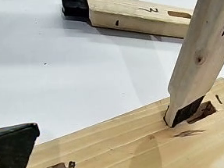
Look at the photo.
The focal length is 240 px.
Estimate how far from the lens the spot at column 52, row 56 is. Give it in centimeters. The spot at column 52, row 56 sits about 24.4 centimeters away.
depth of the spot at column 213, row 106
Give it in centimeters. Close to 21.0 centimeters.
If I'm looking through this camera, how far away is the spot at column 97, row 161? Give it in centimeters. Maybe 16.1 centimeters.
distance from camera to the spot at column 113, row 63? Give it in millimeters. Depth: 250 millimeters.
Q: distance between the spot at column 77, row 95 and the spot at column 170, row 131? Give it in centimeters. About 9.1 centimeters apart.
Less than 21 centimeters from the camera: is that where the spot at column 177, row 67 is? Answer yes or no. yes
